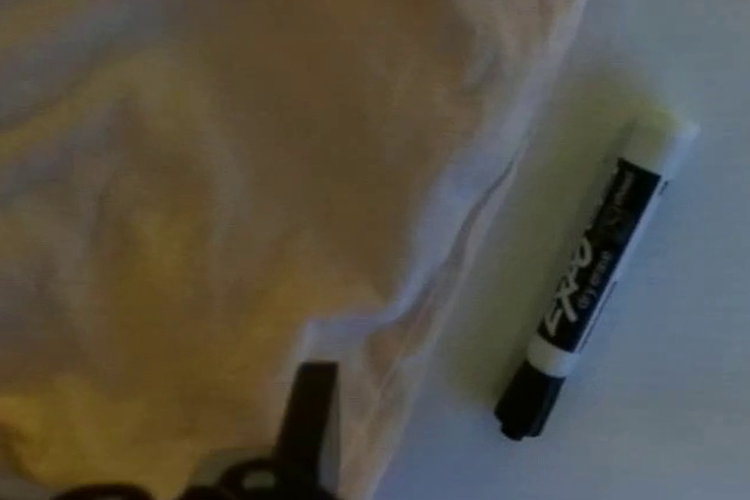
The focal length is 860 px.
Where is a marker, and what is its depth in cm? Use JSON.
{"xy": [656, 143], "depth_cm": 26.7}
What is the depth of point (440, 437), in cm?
31.6
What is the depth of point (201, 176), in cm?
26.9
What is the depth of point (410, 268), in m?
0.266
